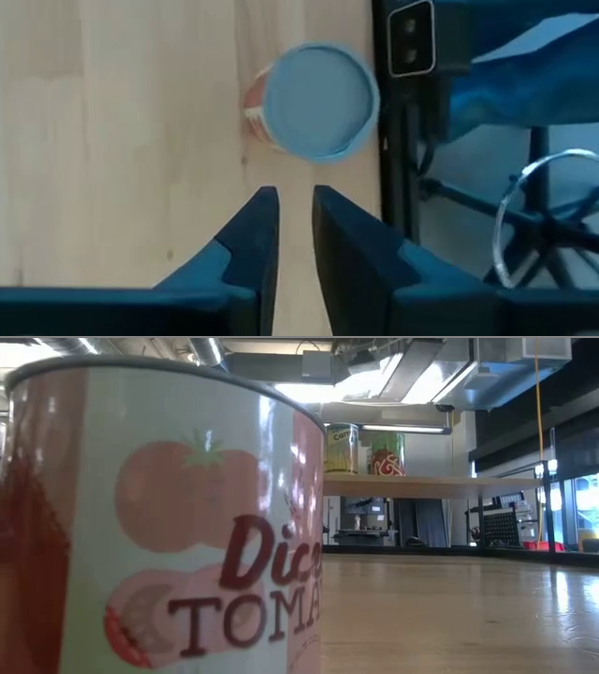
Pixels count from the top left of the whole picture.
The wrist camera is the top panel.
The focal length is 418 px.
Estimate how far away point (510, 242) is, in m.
1.135
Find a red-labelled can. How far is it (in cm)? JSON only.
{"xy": [316, 102], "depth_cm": 22.1}
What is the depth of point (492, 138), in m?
1.161
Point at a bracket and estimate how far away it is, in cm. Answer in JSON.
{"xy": [403, 37], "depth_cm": 25.9}
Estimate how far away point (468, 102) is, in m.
0.868
